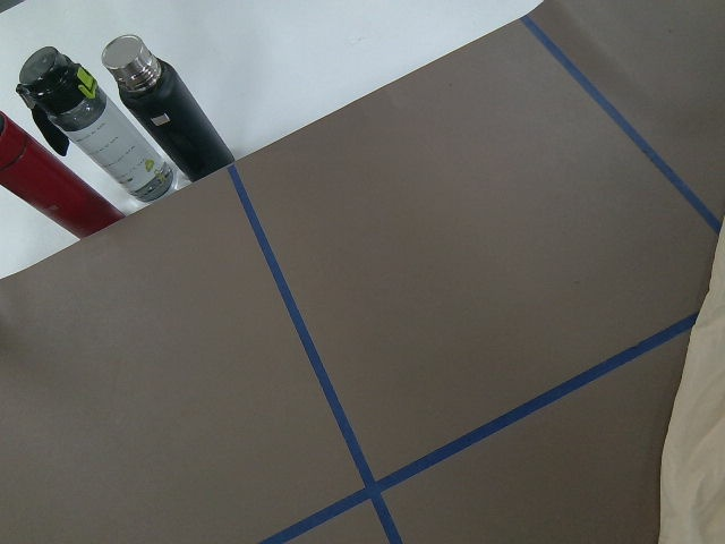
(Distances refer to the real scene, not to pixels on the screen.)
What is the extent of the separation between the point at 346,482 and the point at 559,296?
261 millimetres

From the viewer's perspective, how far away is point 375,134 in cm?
61.1

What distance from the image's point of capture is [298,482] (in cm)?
47.5

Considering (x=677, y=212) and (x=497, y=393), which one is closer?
(x=497, y=393)

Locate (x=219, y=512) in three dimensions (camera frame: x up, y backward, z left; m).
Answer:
(-0.215, -0.476, 0.130)

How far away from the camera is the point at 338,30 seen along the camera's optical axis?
32.68 inches

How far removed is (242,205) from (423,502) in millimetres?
367

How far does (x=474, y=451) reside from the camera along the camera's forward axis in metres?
0.460

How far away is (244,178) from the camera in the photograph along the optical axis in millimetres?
619

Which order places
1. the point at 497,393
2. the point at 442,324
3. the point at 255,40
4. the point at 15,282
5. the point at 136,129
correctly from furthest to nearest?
the point at 255,40 → the point at 136,129 → the point at 15,282 → the point at 442,324 → the point at 497,393

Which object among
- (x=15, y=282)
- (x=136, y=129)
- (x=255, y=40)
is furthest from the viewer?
(x=255, y=40)

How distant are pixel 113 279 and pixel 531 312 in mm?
452

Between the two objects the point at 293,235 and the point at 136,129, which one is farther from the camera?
the point at 136,129

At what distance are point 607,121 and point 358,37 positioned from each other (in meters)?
0.420

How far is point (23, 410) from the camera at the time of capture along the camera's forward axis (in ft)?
1.808

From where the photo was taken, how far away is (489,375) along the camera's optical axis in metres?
0.482

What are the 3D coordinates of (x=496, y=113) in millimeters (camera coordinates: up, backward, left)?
(181, -592, -150)

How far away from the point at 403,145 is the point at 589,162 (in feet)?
0.650

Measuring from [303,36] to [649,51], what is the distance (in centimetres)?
50.2

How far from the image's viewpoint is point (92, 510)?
1.632 ft

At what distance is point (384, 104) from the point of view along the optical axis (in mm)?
625

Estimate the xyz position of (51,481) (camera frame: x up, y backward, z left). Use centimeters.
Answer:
(-20.2, -51.5, 30.6)

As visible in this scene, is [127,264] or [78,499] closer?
[78,499]
